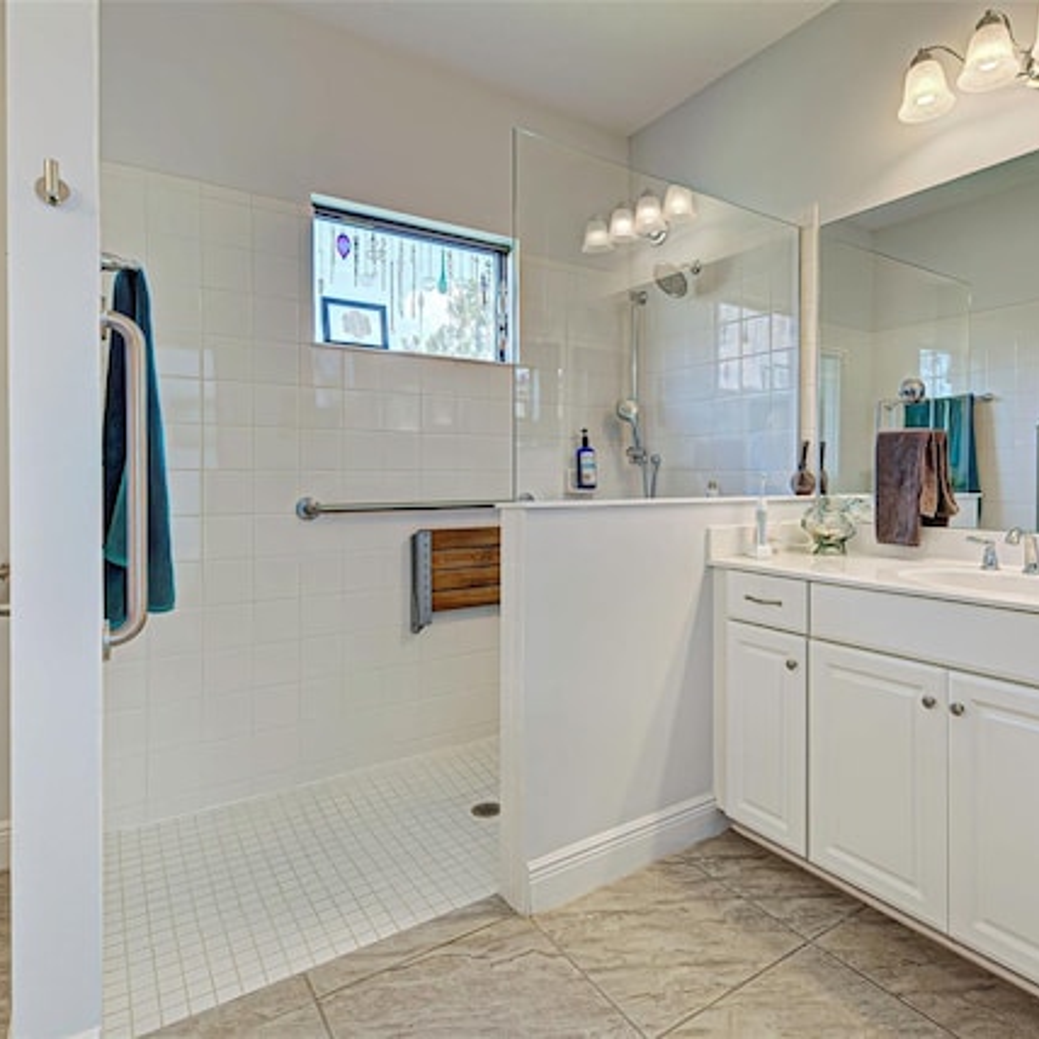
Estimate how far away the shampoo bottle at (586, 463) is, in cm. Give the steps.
Endpoints: (586, 428), (586, 492)
Actual size ≈ 19.3 cm
Size in pixels = 492 − 428 = 64 px
Focal length ≈ 700 px
Distance from the camera = focal length × actual size / size in pixels = 700 × 19.3 / 64 = 211.1 cm
